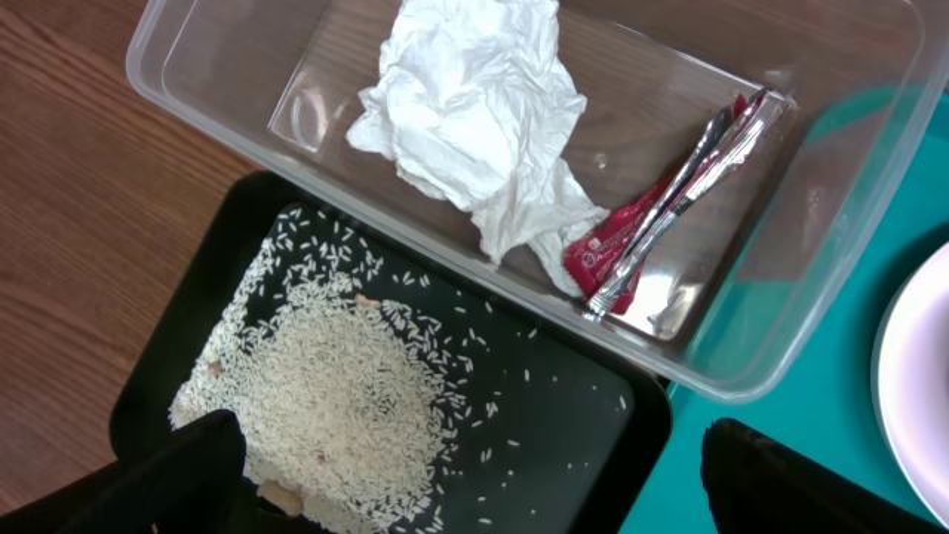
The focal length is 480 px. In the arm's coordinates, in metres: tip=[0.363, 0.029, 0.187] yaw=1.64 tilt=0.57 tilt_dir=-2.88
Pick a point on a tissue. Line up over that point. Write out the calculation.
Tissue: at (472, 104)
Spot straight below the gripper: (512, 357)
Offset right in the picture: about -0.021 m
Offset up in the picture: about 0.142 m
Picture right, in the arm's axes = (cos(yaw), sin(yaw)) = (cos(1.64), sin(1.64)) = (-0.069, 0.998)
Picture up, in the arm's axes = (-sin(yaw), cos(yaw)) = (-0.998, -0.069)
Move = offset right * picture right + offset up * picture up = -0.021 * (-0.069, 0.998) + 0.142 * (-0.998, -0.069) = (-0.140, -0.031) m
New position = tip + move = (0.363, 0.029) + (-0.140, -0.031) = (0.223, -0.002) m
Distance to move = sqrt((-0.140)^2 + (-0.031)^2) = 0.143 m
Already lined up (within 0.02 m)? 0.143 >= 0.02, so no
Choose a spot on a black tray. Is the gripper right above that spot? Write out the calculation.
Black tray: at (582, 496)
Spot straight below the gripper: (512, 357)
Offset right in the picture: about 0.041 m
Offset up in the picture: about -0.078 m
Picture right, in the arm's axes = (cos(yaw), sin(yaw)) = (cos(1.64), sin(1.64)) = (-0.069, 0.998)
Picture up, in the arm's axes = (-sin(yaw), cos(yaw)) = (-0.998, -0.069)
Move = offset right * picture right + offset up * picture up = 0.041 * (-0.069, 0.998) + (-0.078) * (-0.998, -0.069) = (0.075, 0.046) m
New position = tip + move = (0.363, 0.029) + (0.075, 0.046) = (0.438, 0.075) m
Distance to move = sqrt(0.075^2 + 0.046^2) = 0.088 m
Lined up (within 0.02 m)? 0.088 >= 0.02, so no
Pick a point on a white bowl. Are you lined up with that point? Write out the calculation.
White bowl: at (911, 365)
Spot straight below the gripper: (512, 357)
Offset right in the picture: about 0.206 m
Offset up in the picture: about 0.002 m
Picture right, in the arm's axes = (cos(yaw), sin(yaw)) = (cos(1.64), sin(1.64)) = (-0.069, 0.998)
Picture up, in the arm's axes = (-sin(yaw), cos(yaw)) = (-0.998, -0.069)
Move = offset right * picture right + offset up * picture up = 0.206 * (-0.069, 0.998) + 0.002 * (-0.998, -0.069) = (-0.016, 0.205) m
New position = tip + move = (0.363, 0.029) + (-0.016, 0.205) = (0.347, 0.234) m
Distance to move = sqrt((-0.016)^2 + 0.205^2) = 0.206 m
Lined up (within 0.02 m)? 0.206 >= 0.02, so no
